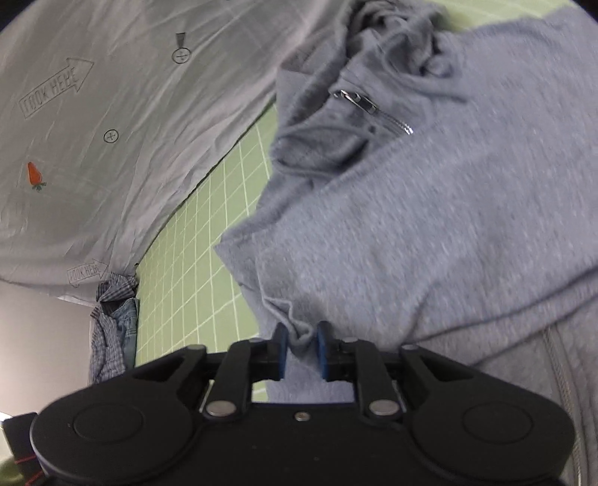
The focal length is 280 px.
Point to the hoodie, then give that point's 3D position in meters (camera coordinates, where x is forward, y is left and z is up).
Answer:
(429, 224), at (0.131, -0.061, 0.018)

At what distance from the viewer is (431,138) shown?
0.480 feet

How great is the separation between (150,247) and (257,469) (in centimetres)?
60.3

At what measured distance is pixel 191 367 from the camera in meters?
0.074

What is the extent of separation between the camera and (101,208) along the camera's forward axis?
1.501 ft

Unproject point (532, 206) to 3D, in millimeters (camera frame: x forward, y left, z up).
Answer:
(98, -105, 25)

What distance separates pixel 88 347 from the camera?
1.916ft

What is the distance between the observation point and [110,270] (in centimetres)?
58.4

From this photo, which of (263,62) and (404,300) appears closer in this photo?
(404,300)

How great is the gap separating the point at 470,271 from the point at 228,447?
0.369 feet

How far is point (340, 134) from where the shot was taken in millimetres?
186

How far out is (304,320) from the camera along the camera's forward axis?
15.8 centimetres

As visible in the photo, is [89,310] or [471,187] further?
[89,310]

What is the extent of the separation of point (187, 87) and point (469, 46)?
36.2 centimetres

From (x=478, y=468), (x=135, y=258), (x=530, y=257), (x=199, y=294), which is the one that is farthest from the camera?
(x=135, y=258)

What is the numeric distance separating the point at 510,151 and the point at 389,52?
11.9 centimetres

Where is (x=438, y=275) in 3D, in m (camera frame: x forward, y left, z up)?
(0.119, -0.060, -0.007)

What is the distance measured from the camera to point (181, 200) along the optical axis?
45.7cm
